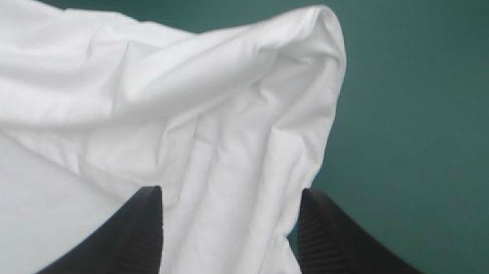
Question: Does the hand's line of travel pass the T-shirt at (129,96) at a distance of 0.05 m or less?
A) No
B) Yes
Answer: A)

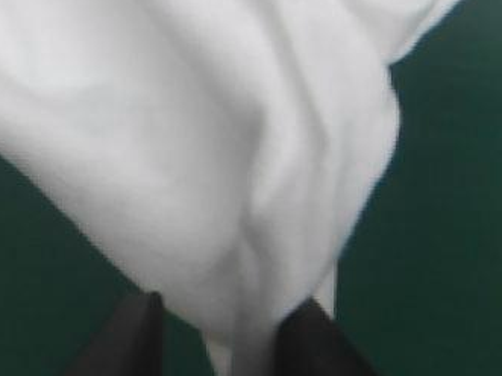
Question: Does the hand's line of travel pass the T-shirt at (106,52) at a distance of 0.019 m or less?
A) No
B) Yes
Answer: A)

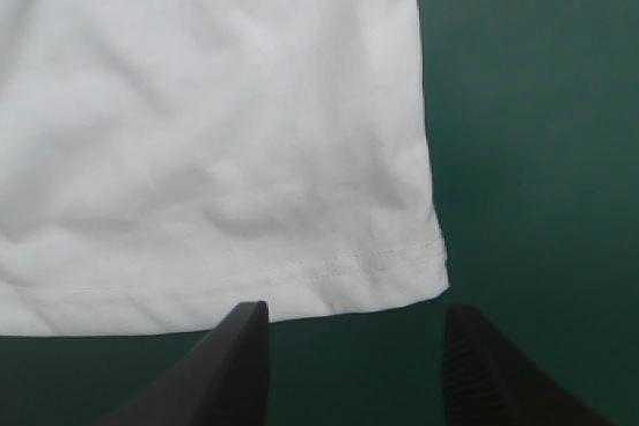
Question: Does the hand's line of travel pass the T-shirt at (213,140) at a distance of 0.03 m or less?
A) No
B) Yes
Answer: A)

